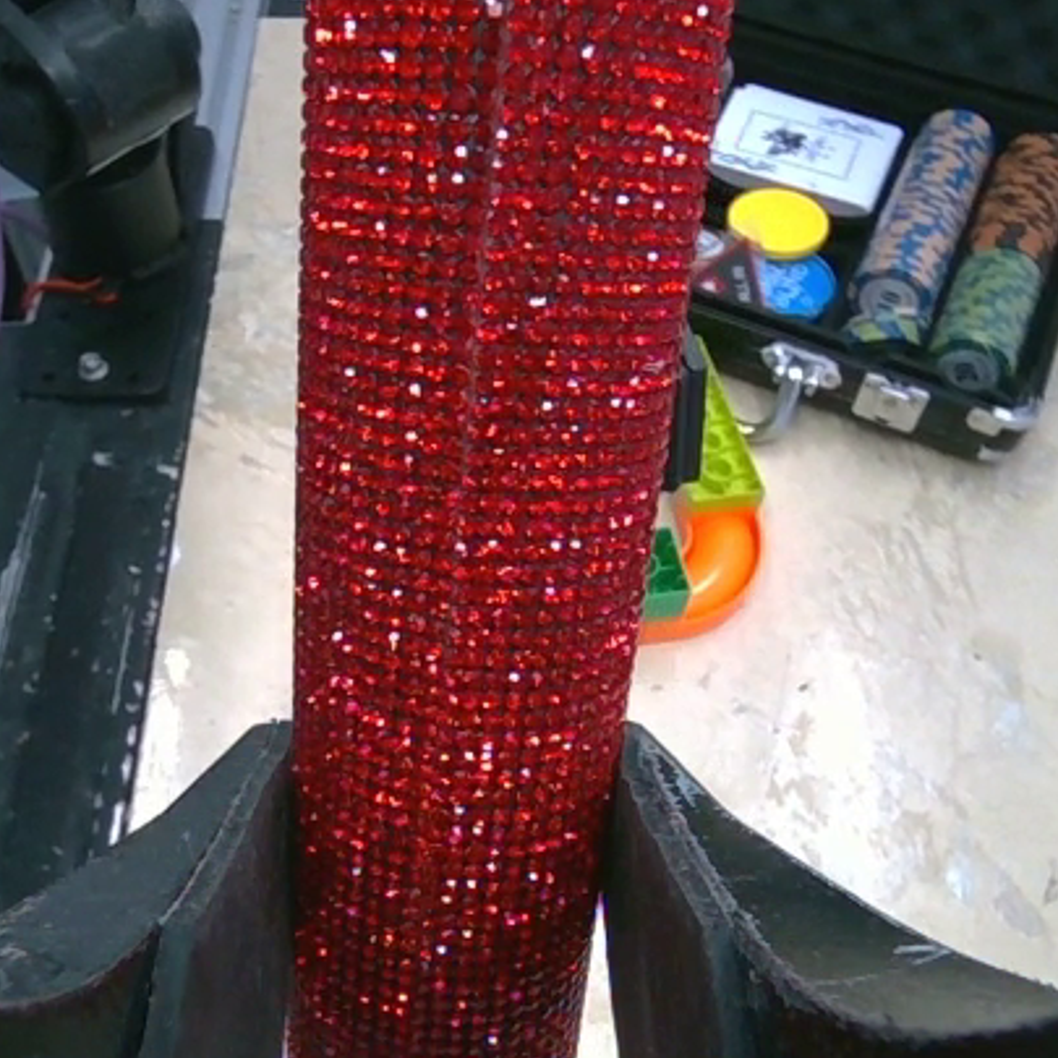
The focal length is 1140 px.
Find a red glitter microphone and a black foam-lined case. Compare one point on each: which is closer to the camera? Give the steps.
Red glitter microphone: at (508, 84), depth ≈ 8.8 cm
Black foam-lined case: at (1022, 45), depth ≈ 58.6 cm
Comparison: 8.8 < 58.6
Answer: red glitter microphone
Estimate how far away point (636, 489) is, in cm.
10.7
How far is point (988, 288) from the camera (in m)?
0.52
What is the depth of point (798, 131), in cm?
60.3
